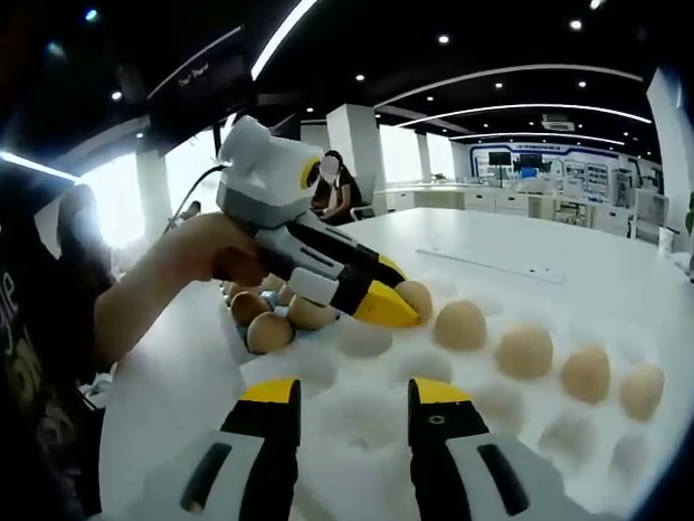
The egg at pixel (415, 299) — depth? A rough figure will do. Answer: 18 centimetres
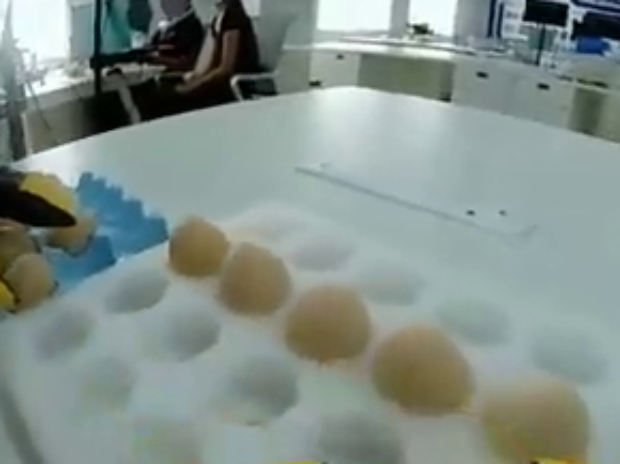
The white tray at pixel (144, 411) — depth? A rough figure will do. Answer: 17 centimetres
